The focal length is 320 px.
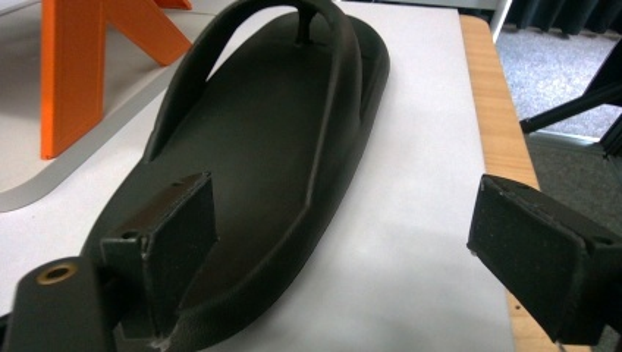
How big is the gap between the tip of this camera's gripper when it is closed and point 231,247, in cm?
4.7

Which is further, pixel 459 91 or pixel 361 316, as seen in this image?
pixel 459 91

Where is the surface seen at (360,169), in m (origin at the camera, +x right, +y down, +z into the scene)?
(0.028, -0.004, 0.180)

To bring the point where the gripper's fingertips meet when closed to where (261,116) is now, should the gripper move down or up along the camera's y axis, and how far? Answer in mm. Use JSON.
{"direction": "up", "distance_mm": 41}

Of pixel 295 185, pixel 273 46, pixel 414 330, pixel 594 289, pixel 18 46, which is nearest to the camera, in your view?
pixel 594 289

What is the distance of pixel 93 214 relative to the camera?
157 millimetres

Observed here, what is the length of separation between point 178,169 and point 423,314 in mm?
126

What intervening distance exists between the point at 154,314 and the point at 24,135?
0.623 ft

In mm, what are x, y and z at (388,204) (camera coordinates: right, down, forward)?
(39, 15, 162)

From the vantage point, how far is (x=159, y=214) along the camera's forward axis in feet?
0.223

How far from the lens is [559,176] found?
1.017 metres

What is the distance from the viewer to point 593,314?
0.210 ft

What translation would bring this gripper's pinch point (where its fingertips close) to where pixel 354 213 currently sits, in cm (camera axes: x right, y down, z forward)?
(1.3, 1.2, 4.6)

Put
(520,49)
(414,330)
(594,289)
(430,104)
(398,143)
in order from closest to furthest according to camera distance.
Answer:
1. (594,289)
2. (414,330)
3. (398,143)
4. (430,104)
5. (520,49)

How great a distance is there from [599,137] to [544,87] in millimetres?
338

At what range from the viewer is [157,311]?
6.3 cm

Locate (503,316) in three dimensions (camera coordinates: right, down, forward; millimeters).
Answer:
(75, 55, 123)

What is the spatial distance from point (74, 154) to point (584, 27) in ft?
7.517

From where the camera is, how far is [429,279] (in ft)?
0.438

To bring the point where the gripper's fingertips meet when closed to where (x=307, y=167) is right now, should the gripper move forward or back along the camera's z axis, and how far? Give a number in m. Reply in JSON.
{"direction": "forward", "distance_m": 0.041}

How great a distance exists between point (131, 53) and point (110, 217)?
0.659ft

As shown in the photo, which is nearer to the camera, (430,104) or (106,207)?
(106,207)

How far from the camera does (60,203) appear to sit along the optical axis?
16.3 cm

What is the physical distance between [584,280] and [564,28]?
2.155 meters

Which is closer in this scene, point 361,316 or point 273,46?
point 361,316

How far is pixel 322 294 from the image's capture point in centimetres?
12.9

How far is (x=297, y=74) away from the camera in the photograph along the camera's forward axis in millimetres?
220
